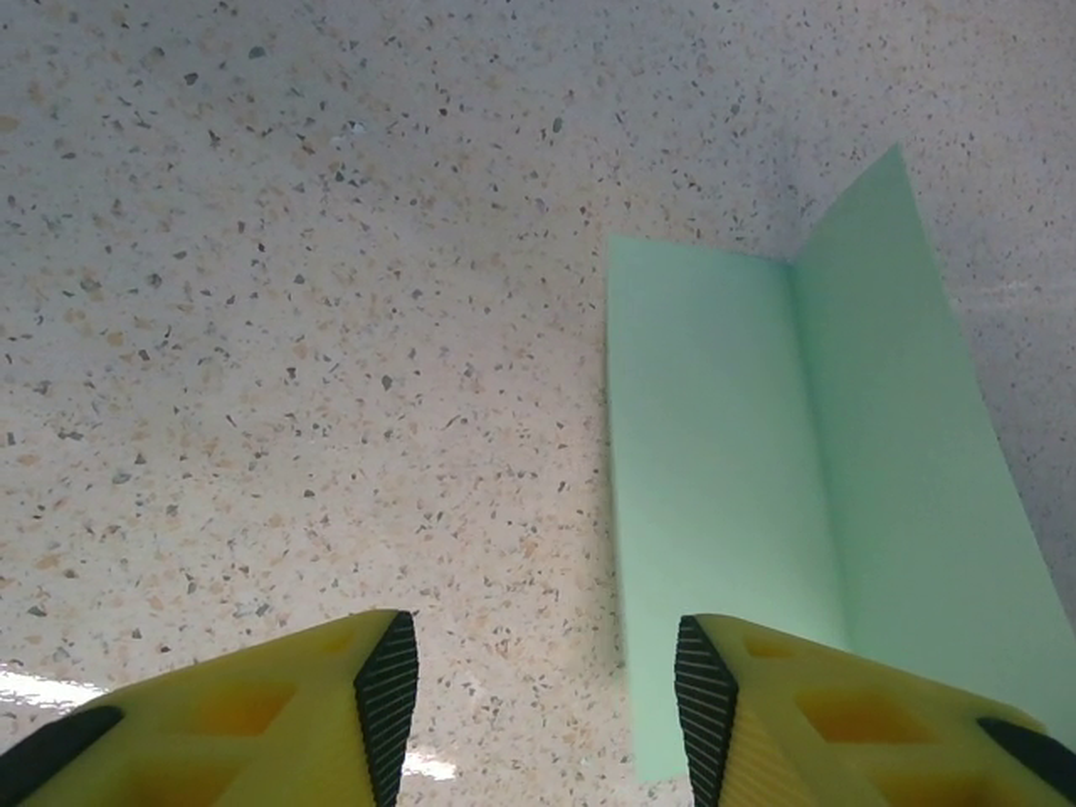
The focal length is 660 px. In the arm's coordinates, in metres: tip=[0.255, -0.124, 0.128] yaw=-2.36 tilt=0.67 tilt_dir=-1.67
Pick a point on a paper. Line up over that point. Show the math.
Paper: at (812, 486)
Where the gripper would land: (341, 494)
Gap right in the image ~ 0.180 m
Gap up in the image ~ -0.010 m
Image right, in the arm's axes = (cos(yaw), sin(yaw)) = (cos(-2.36), sin(-2.36)) = (-0.710, -0.704)
Image up, in the arm's axes = (-sin(yaw), cos(yaw)) = (0.704, -0.710)
Move = gap right * image right + gap up * image up = 0.180 * (-0.710, -0.704) + (-0.010) * (0.704, -0.710) = (-0.135, -0.120) m
Goal = tip + move = (0.255, -0.124) + (-0.135, -0.120) = (0.120, -0.244) m
Distance to move = sqrt((-0.135)**2 + (-0.120)**2) = 0.181 m
Lined up before moving (within 0.02 m)? 0.181 >= 0.02, so no
